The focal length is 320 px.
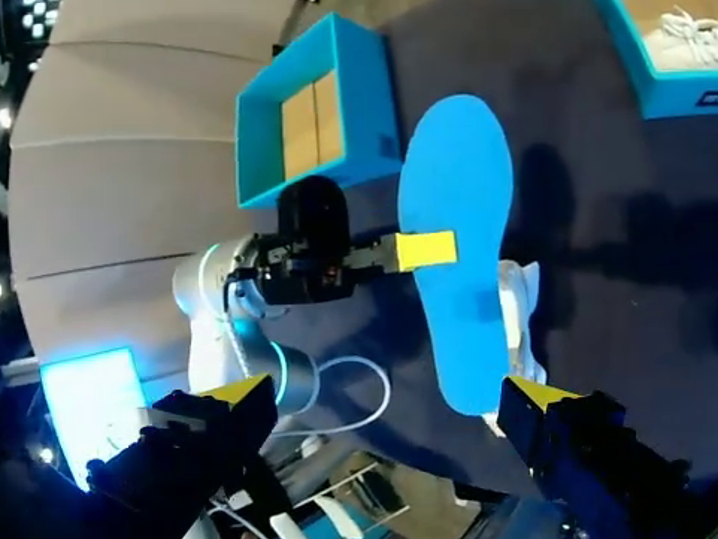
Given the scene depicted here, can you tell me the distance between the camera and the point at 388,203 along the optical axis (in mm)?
568

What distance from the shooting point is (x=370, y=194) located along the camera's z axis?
0.595m

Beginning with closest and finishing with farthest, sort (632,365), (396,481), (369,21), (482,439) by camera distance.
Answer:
(632,365), (482,439), (369,21), (396,481)

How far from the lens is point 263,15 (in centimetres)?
170.4

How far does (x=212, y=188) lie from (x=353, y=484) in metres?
2.414

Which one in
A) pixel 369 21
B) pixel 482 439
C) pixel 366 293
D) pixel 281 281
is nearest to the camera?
pixel 281 281

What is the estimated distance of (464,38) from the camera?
1.327 feet

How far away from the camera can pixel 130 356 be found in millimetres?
1456

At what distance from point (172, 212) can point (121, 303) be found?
61.3 centimetres

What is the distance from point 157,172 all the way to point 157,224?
29.2 cm

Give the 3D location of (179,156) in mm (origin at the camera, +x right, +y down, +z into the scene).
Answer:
(-1029, -630, 1492)

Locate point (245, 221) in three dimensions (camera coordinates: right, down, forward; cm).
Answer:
(-74.5, -30.7, 194.8)

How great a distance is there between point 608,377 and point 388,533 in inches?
101.89

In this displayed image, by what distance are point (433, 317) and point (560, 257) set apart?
0.888 feet

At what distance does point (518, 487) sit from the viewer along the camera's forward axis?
0.440 metres

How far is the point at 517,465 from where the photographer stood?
44.2 centimetres

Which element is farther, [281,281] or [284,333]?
[284,333]

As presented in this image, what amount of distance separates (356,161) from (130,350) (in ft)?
6.098

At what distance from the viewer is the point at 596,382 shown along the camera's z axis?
0.344m

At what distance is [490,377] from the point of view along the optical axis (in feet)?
0.697

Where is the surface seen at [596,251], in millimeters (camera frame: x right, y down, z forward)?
(317, -24, 334)

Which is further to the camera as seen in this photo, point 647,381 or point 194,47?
point 194,47
